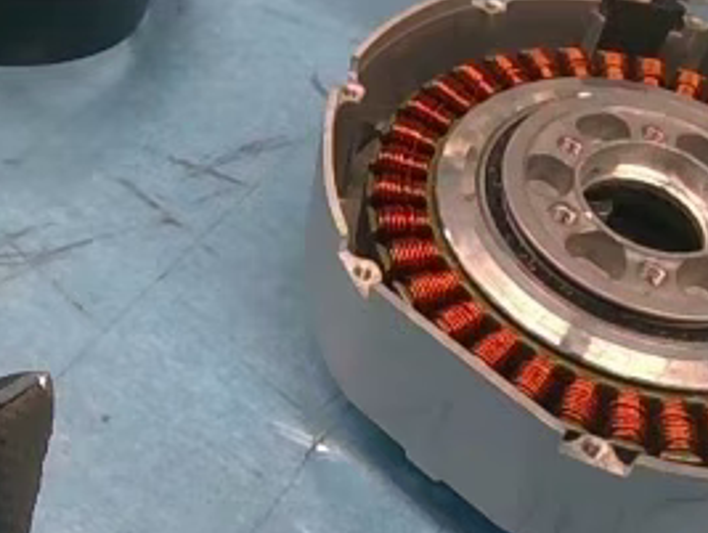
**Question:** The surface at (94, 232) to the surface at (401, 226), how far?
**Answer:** approx. 60 millimetres

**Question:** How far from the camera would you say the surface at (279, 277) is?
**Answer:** approx. 180 millimetres

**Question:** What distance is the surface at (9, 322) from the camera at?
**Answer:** approx. 166 millimetres

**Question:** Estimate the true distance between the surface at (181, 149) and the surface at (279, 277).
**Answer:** approx. 36 millimetres

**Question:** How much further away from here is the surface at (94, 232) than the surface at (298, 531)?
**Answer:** approx. 31 millimetres

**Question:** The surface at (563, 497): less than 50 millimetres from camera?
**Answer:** no

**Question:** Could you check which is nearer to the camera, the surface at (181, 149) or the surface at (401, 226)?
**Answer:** the surface at (401, 226)

